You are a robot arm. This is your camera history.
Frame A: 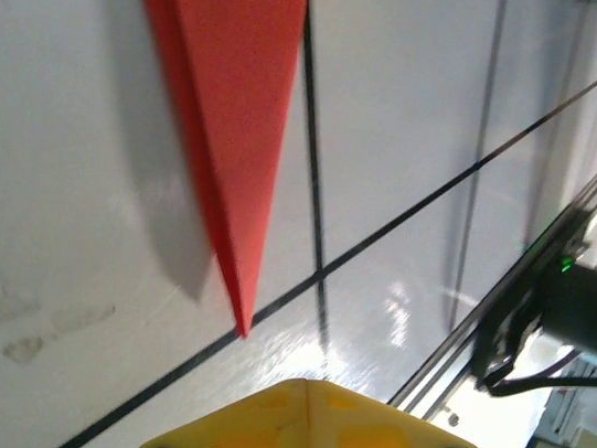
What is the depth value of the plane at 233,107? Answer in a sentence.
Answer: The camera depth at the plane at 233,107 is 8.6cm.
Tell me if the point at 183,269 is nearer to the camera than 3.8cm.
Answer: No
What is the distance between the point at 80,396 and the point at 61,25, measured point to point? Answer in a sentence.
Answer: In the real scene, the point at 80,396 and the point at 61,25 are separated by 6.6cm, point to point.
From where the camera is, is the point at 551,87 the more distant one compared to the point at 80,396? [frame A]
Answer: Yes
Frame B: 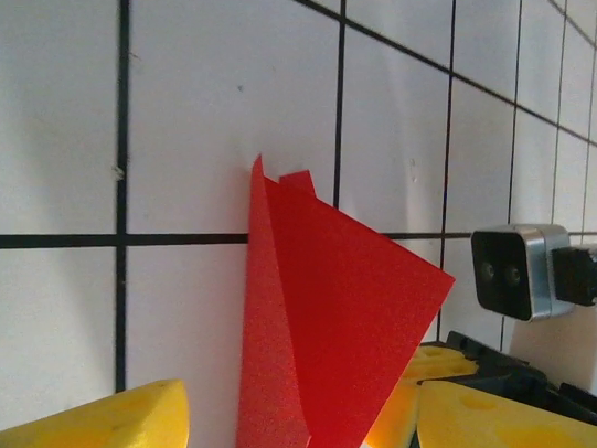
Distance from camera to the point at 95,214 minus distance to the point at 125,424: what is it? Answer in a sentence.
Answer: Seen from the camera, the point at 95,214 lies further off than the point at 125,424 by about 6.2cm.
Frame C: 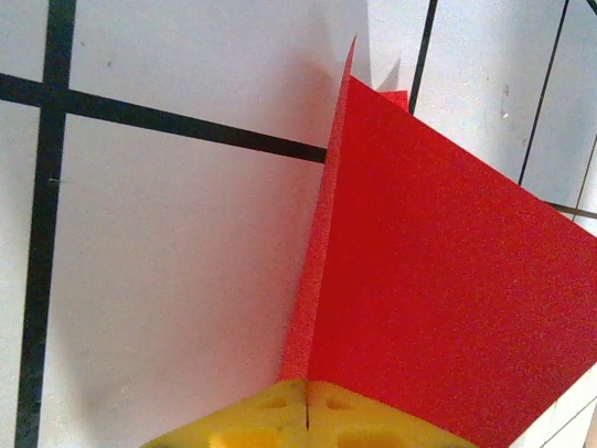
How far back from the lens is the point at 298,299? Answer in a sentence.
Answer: Looking through the camera, the point at 298,299 is about 12.0cm away.
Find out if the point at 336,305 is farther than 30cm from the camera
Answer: No
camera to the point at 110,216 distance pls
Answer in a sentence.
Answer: From where the picture was taken, the point at 110,216 is about 8.3cm away.
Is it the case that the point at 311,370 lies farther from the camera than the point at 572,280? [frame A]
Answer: No
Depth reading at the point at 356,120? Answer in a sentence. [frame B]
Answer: The point at 356,120 appears at a camera distance of 21.3cm.
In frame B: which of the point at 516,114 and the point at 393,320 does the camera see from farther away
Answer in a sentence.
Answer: When the point at 516,114 and the point at 393,320 are compared by camera distance, the farther is the point at 516,114.
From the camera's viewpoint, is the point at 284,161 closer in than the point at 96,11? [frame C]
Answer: No
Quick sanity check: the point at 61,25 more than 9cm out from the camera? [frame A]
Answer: No
